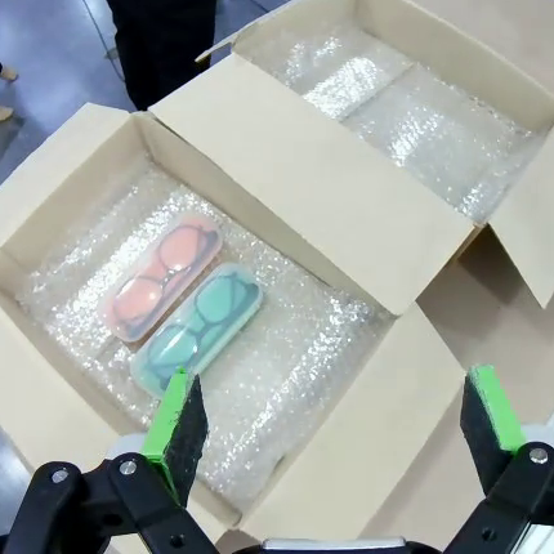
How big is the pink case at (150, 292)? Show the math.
Physical size: about 16.2 cm
Edges: (114, 335), (206, 227)
Apparent size = sqrt((206 - 114)^2 + (335 - 227)^2) = 142 px
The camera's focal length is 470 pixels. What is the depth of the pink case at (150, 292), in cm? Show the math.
Depth = focal length * physical size / apparent size = 470 * 16.2 / 142 = 53.6 cm
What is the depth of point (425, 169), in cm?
57.2
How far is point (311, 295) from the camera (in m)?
0.509
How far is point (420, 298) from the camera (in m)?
0.518
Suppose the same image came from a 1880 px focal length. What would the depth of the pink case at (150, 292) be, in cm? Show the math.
Depth = focal length * physical size / apparent size = 1880 * 16.2 / 142 = 214.5 cm
